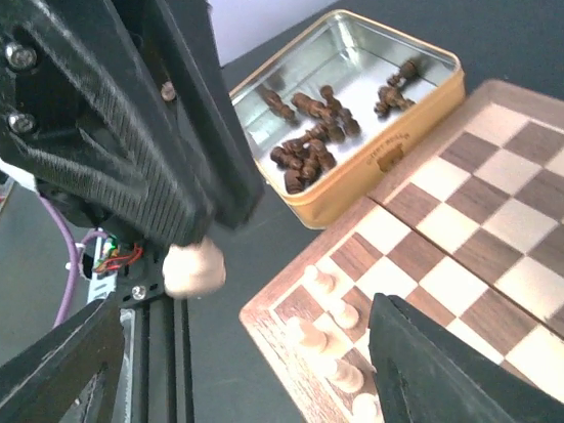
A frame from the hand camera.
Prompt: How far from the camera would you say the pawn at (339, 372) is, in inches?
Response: 9.8 in.

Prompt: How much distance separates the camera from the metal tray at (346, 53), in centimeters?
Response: 47.2 cm.

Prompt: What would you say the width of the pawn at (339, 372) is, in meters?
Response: 0.015 m.

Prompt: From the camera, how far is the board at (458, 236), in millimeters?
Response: 272 mm.

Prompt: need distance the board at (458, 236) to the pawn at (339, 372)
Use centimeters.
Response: 12.2 cm.

